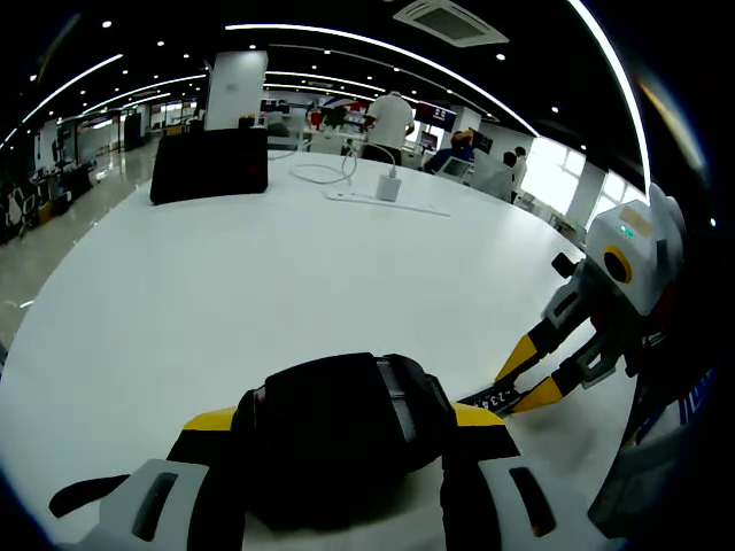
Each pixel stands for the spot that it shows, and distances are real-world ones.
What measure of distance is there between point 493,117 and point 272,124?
537.5 cm

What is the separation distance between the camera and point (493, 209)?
0.777 meters

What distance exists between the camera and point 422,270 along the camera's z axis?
291 mm

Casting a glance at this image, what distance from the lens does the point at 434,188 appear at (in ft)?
2.409

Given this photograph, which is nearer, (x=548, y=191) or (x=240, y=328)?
(x=240, y=328)

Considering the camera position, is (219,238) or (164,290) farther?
(219,238)

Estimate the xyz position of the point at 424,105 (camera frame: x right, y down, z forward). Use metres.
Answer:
(1.099, -2.915, 2.882)

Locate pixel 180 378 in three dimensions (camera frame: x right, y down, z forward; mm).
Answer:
(-116, 58, 126)

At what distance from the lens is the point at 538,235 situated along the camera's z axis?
71.7cm

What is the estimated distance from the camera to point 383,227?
365 millimetres

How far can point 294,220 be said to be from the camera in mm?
326

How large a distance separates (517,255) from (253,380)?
1.769 feet

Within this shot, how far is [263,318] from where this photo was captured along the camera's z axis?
184 millimetres

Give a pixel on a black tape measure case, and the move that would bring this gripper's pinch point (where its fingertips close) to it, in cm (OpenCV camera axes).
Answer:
(340, 442), offset (-0.7, -1.7, -5.7)

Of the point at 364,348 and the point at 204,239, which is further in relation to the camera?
the point at 204,239

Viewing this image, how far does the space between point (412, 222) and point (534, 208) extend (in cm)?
553.5

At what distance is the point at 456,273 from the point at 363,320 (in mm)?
170

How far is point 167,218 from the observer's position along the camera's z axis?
0.273 m
